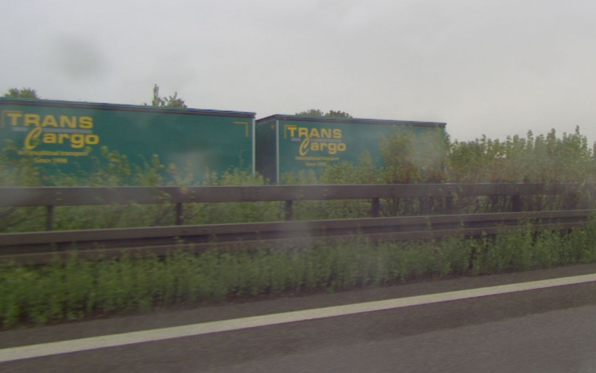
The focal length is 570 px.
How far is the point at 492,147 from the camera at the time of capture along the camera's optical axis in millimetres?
8668

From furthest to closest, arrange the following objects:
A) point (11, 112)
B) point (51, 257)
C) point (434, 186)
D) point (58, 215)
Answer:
point (11, 112), point (434, 186), point (58, 215), point (51, 257)

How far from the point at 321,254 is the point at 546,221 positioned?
12.8 ft

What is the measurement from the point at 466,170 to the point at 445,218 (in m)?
0.82

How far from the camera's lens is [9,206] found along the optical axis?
675cm

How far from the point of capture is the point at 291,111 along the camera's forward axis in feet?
67.4

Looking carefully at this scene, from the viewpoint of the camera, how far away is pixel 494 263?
7633 mm

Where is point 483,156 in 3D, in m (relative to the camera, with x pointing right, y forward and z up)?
(2.68, 7.99, 0.41)

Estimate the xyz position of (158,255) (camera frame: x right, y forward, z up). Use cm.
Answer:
(-145, 628, -70)

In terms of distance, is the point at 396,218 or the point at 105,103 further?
the point at 105,103

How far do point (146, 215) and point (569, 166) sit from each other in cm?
673

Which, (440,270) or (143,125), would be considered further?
(143,125)

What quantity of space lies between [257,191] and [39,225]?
229 centimetres

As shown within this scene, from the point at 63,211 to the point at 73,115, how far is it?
1245 centimetres

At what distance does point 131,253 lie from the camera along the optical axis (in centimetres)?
623

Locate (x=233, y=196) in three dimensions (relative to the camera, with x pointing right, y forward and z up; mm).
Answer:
(-766, 7063, -117)

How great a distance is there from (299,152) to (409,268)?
14474 mm

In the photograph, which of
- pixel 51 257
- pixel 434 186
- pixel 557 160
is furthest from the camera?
pixel 557 160

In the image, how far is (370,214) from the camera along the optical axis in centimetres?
889

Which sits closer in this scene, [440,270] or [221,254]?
[221,254]

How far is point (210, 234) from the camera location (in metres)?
6.45

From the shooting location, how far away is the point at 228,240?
6.55 metres

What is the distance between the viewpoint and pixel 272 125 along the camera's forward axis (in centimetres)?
2062
